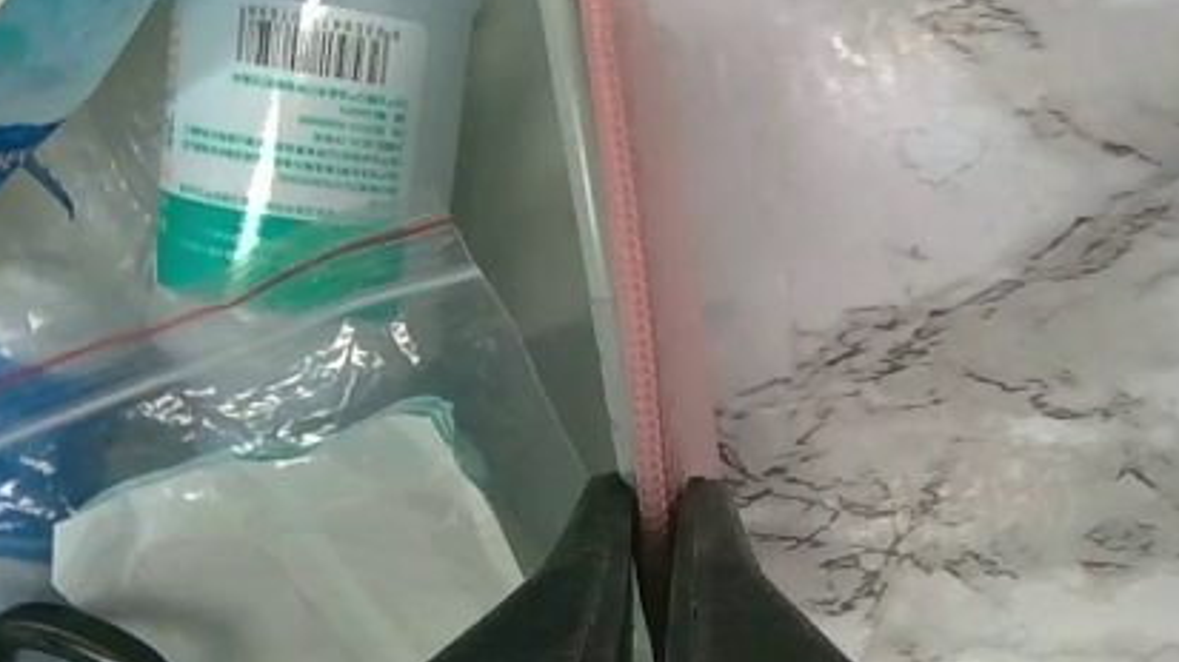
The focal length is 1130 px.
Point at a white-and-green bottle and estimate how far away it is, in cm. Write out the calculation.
Pixel: (292, 81)
Edges: (168, 98), (457, 130)
Apparent span = sqrt((457 - 168)**2 + (130 - 98)**2) = 291 px
Actual span ~ 4.2 cm
Distance = focal length * actual span / apparent span = 1130 * 4.2 / 291 = 16.3 cm
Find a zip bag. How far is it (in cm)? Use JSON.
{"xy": [224, 420], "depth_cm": 16.9}
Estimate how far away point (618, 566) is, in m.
0.11
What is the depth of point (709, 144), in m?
0.21
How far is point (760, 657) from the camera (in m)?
0.09
